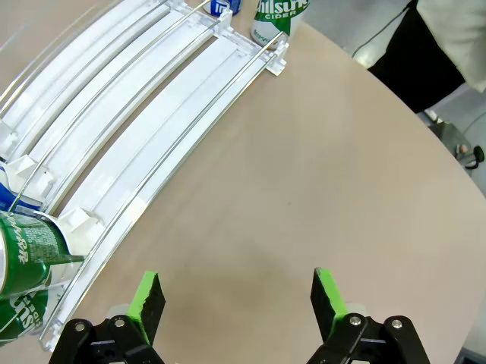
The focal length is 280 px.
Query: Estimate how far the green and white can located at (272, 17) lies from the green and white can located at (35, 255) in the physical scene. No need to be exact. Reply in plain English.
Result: Close to 0.30 m.
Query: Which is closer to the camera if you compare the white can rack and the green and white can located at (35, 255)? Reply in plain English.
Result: The green and white can is closer to the camera.
